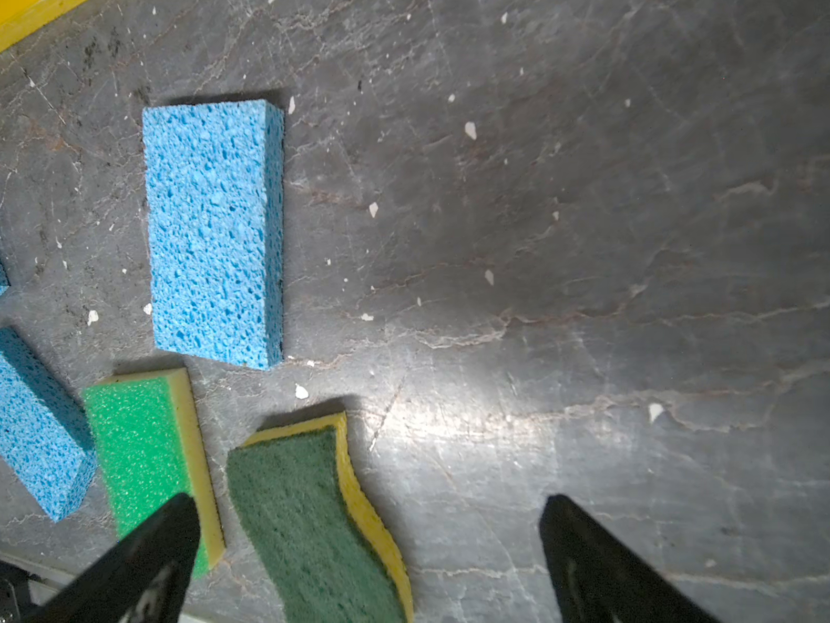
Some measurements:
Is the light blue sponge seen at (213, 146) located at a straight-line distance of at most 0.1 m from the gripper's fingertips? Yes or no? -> no
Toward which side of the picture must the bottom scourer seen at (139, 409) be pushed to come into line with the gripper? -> right
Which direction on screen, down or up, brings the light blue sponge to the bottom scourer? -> down
